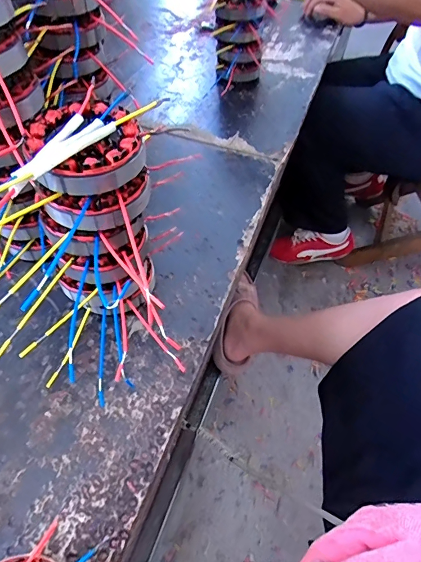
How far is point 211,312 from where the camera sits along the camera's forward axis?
1.407 ft

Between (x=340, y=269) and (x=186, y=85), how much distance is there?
0.676 m

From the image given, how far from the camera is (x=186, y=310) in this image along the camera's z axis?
43.1 centimetres

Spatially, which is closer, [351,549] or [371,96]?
[351,549]

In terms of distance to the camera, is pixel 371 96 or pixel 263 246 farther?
pixel 263 246

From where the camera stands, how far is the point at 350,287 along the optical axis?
1.125m

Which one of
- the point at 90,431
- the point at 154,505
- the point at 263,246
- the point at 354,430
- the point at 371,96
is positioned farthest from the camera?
the point at 263,246

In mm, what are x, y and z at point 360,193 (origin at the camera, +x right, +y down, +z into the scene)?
(483, -282, 1274)

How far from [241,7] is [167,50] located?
24.0cm

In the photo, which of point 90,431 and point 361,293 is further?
point 361,293

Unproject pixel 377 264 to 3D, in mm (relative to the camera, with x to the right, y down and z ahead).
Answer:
(484, -47, 1147)

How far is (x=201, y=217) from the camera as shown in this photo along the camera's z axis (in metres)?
0.523

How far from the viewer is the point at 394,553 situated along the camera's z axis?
9.32 inches

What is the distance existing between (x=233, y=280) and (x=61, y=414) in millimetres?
225

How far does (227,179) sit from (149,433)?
366 millimetres

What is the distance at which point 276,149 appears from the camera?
2.008 feet

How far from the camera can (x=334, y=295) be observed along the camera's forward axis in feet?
3.605

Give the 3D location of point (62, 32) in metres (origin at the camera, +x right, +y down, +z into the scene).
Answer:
(-0.161, -0.271, 0.432)

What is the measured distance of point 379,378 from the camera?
0.568 m

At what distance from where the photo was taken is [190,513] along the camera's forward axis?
79.2cm

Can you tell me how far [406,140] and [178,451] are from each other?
795 mm

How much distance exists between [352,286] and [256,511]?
64.3 cm

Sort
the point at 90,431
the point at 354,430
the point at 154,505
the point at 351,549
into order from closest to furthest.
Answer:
the point at 351,549 < the point at 90,431 < the point at 354,430 < the point at 154,505
